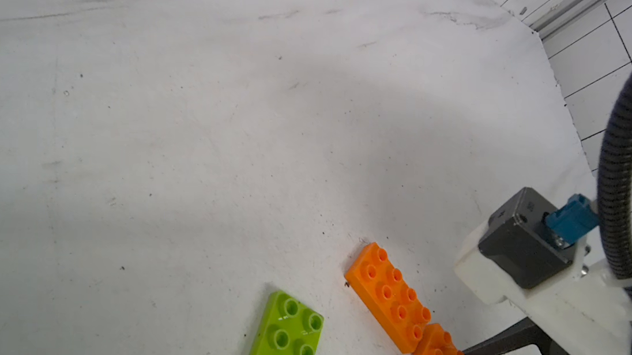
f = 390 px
What would a ruler say the orange brick near x=390, y=299 is, lengthwise? [m]

0.065

How far off is the orange brick near x=390, y=299 from whoever took this picture? [m]

0.242

